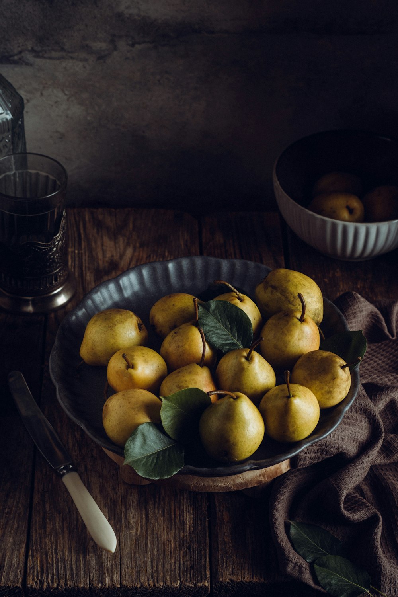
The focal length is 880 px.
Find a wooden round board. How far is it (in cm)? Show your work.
Pixel: (204, 482)
Opposite edges: (120, 475), (285, 471)
Size in the image = sqrt((285 - 120)^2 + (475 - 471)^2) = 165 px
Actual size: about 15.3 cm
Distance from the camera = focal length * actual size / size in the image = 880 * 15.3 / 165 = 81.6 cm
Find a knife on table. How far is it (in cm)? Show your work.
Pixel: (59, 462)
Opposite edges: (9, 374), (113, 551)
Size in the image = sqrt((113 - 9)^2 + (551 - 374)^2) = 205 px
Actual size: about 20.0 cm
Distance from the camera = focal length * actual size / size in the image = 880 * 20.0 / 205 = 85.9 cm
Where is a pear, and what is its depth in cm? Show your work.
Pixel: (190, 377)
Opposite edges: (159, 393), (208, 367)
Size in the image = sqrt((208 - 159)^2 + (393 - 367)^2) = 55 px
Actual size: about 5.1 cm
Distance from the camera = focal length * actual size / size in the image = 880 * 5.1 / 55 = 81.6 cm
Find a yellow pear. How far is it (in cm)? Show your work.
Pixel: (289, 337)
Opposite edges: (267, 360), (308, 315)
Size in the image = sqrt((308 - 267)^2 + (360 - 315)^2) = 61 px
Actual size: about 5.9 cm
Distance from the camera = focal length * actual size / size in the image = 880 * 5.9 / 61 = 85.1 cm
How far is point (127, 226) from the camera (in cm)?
116.0
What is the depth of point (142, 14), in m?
1.05
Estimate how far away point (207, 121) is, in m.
1.17
